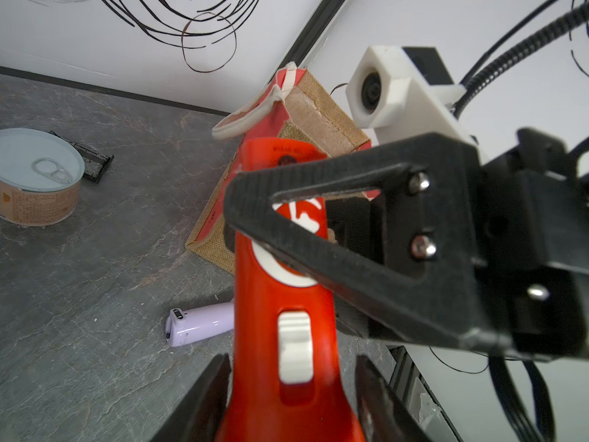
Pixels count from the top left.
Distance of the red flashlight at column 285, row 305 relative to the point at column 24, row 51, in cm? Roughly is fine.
Somewhere around 54 centimeters.
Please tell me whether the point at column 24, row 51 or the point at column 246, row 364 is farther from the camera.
The point at column 24, row 51 is the farther one.
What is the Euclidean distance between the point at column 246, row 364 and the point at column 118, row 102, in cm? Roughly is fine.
Straight line: 52 centimeters.
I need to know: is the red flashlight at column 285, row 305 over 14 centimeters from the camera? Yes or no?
No
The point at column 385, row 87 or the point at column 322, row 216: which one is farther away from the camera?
The point at column 385, row 87, it's more distant.
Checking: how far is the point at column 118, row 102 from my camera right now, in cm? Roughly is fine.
Roughly 43 centimeters.
